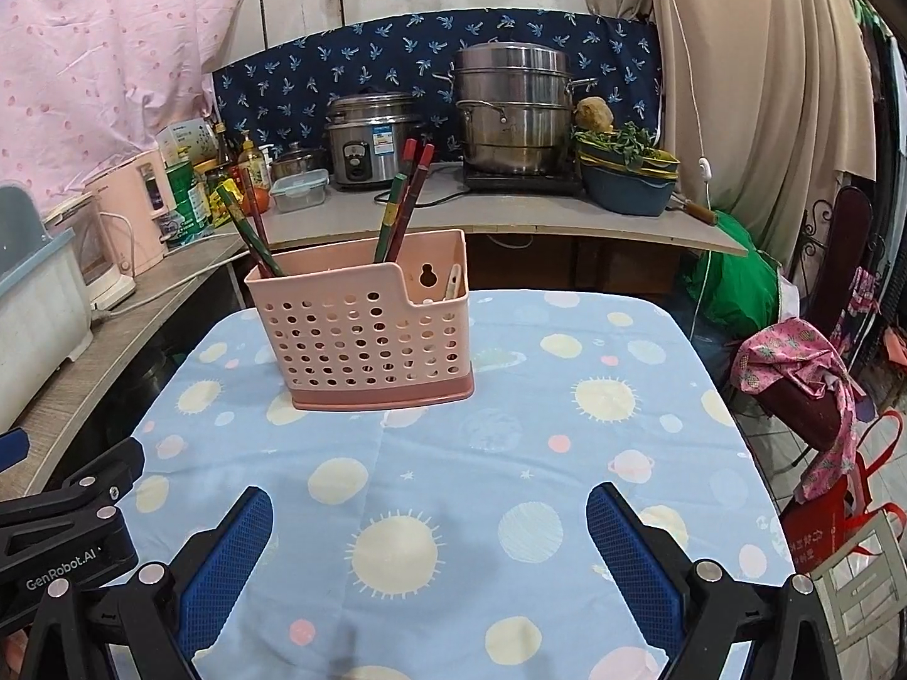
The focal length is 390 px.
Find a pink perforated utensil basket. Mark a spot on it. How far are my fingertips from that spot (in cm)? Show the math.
Where the fingertips would meet: at (433, 489), depth ≈ 12.9 cm
Pink perforated utensil basket: at (365, 338), depth ≈ 32.1 cm
Forward = object depth - fingertip depth = 32.1 - 12.9 = 19.2 cm
Right of the fingertips ≈ -5.5 cm
Down from the fingertips ≈ -7.3 cm
Distance = √(forward² + right² + down²) = √(19.2² + (-5.5)² + (-7.3)²) = 21.3 cm
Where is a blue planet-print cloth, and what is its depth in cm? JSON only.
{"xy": [491, 463], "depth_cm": 30.8}
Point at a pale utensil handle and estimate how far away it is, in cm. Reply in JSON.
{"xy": [453, 284], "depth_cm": 34.4}
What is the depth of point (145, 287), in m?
0.554
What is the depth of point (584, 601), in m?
0.212
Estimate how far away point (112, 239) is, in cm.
54.1
